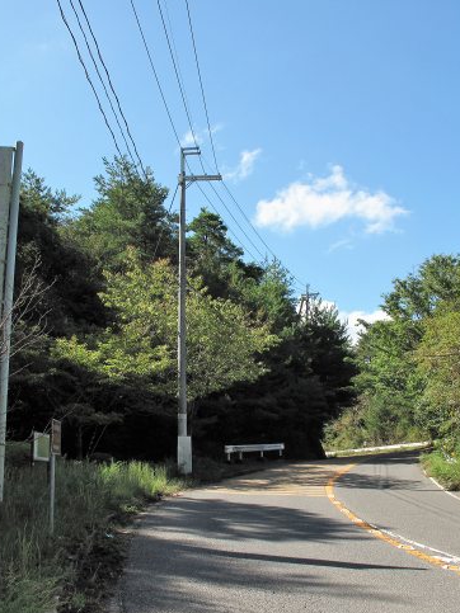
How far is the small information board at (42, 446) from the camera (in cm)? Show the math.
Opposite edges: (40, 432), (40, 461)
Physical size ≈ 38.0 cm
Apparent size = 461 − 432 = 29 px
Focal length ≈ 660 px
Depth = focal length × physical size ÷ apparent size = 660 × 38.0 ÷ 29 = 864.8 cm
